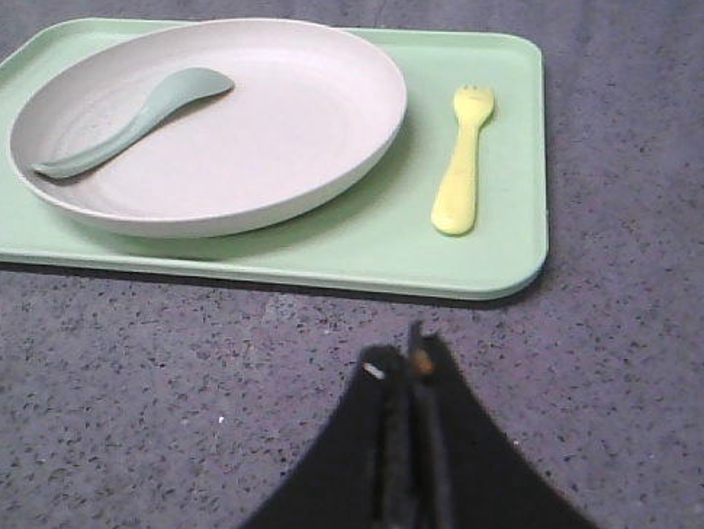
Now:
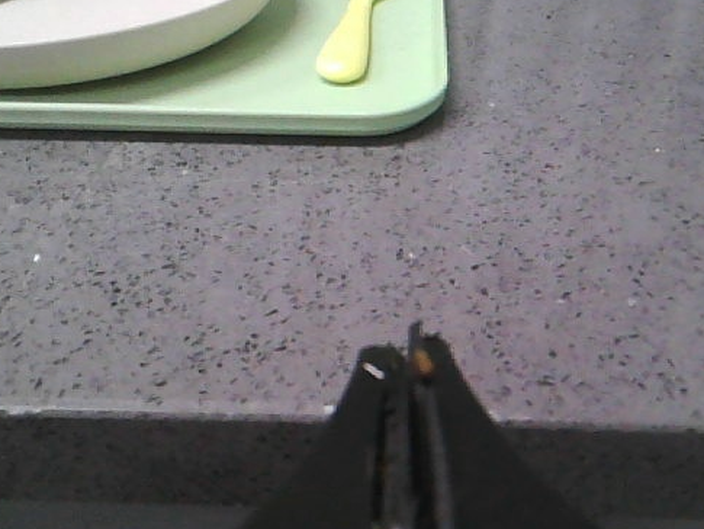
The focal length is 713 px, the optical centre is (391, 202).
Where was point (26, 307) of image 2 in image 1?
[218, 471]
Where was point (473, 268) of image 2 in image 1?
[566, 459]
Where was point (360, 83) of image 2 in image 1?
[469, 234]
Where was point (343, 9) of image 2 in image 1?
[453, 140]
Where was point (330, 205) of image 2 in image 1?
hidden
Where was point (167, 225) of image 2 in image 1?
[316, 391]
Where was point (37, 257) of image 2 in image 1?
[220, 419]
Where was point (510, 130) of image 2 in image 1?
[601, 296]
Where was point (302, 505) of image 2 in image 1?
on the gripper
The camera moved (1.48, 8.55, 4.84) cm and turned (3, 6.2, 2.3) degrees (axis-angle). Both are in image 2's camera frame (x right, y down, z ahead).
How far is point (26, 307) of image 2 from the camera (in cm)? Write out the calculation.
In image 1: (218, 471)
Lens distortion: small
Corrected for the turn = (218, 471) rotated by (-3, -6.2, -2.3) degrees = (141, 533)
Disparity in y = 533 - 307 = 226 px
Pixels from centre = 533 - 202 = 331 px
Depth = (focal length · move down - pixels from centre · move ahead) / disparity = (713 · 8.55 - 331 · 4.84) / 226 = (6096.15 - 1602.04) / 226 = 4494.11 / 226 = 19.9 cm
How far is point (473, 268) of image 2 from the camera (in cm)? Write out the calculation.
In image 1: (566, 459)
Lens distortion: small
Corrected for the turn = (566, 459) rotated by (-3, -6.2, -2.3) degrees = (499, 490)
Disparity in y = 490 - 268 = 222 px
Pixels from centre = 490 - 202 = 288 px
Depth = (focal length · move down - pixels from centre · move ahead) / disparity = (713 · 8.55 - 288 · 4.84) / 222 = (6096.15 - 1393.92) / 222 = 4702.23 / 222 = 21.2 cm
